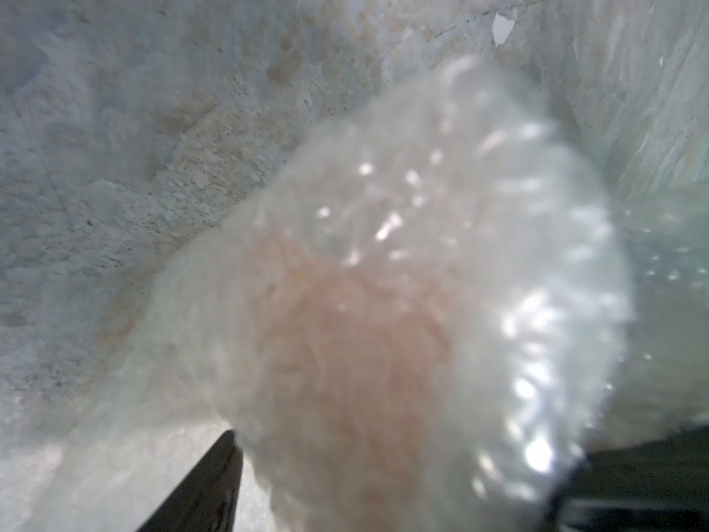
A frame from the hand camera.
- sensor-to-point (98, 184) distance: 94 mm.
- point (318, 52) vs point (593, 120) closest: Point (318, 52).
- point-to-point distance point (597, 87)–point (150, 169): 318 mm.
